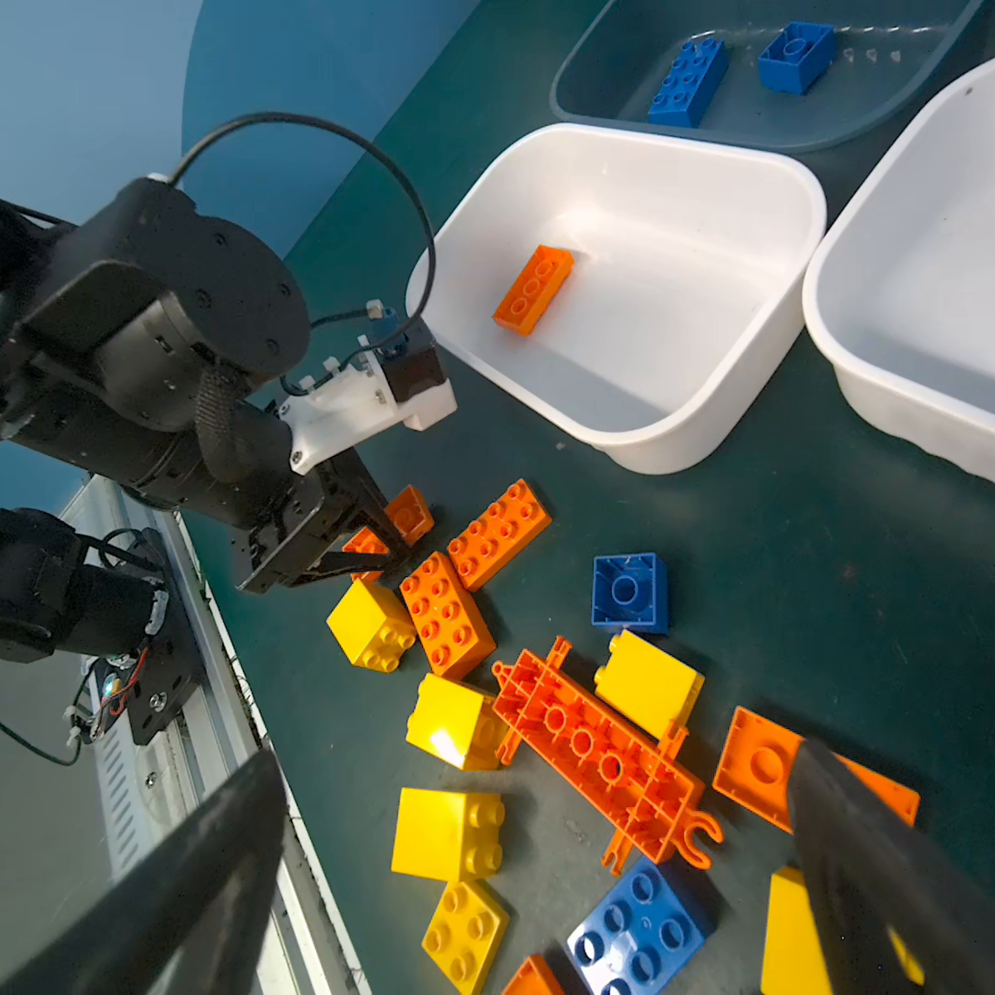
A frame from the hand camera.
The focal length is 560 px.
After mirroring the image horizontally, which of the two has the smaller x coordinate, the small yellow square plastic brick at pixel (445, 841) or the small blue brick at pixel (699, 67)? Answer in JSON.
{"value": "the small blue brick"}
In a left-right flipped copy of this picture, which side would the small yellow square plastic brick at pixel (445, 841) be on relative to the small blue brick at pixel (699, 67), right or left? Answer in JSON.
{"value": "right"}
